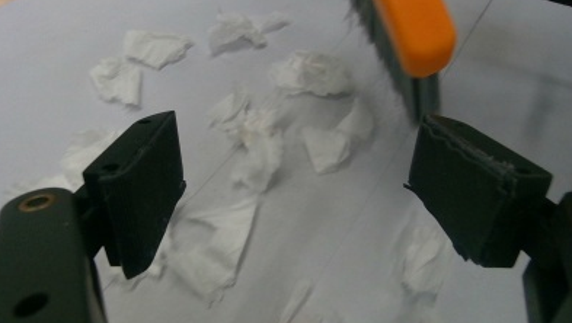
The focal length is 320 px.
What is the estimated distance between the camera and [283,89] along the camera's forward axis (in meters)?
0.25

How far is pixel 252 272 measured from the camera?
0.580ft

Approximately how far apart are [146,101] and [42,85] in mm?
88

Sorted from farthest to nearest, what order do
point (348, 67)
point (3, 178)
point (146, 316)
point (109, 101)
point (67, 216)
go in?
point (348, 67)
point (109, 101)
point (3, 178)
point (146, 316)
point (67, 216)

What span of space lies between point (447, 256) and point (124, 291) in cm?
18.4

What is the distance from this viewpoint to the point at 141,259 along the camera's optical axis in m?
0.08

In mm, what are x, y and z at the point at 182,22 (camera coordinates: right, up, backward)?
(-98, 132, -295)

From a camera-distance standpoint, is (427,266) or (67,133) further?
(67,133)

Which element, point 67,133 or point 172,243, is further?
point 67,133

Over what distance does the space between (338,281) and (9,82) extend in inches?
11.54

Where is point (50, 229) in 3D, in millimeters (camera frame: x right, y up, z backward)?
(-46, -13, -60)

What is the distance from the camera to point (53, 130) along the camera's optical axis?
22.3cm

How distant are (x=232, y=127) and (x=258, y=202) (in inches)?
2.49

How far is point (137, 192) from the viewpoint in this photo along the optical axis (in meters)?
0.07

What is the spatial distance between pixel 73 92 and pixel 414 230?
0.882 ft

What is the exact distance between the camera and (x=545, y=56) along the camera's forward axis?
287 millimetres

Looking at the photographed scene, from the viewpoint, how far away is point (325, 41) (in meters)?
0.29

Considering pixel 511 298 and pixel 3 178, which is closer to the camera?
pixel 511 298

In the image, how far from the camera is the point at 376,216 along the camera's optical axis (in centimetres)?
19.8

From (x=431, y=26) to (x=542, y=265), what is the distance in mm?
88

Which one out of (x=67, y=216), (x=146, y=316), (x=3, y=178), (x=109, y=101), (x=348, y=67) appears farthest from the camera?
(x=348, y=67)

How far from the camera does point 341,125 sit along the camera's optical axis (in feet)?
0.77

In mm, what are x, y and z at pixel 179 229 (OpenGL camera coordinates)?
(-64, -41, -187)
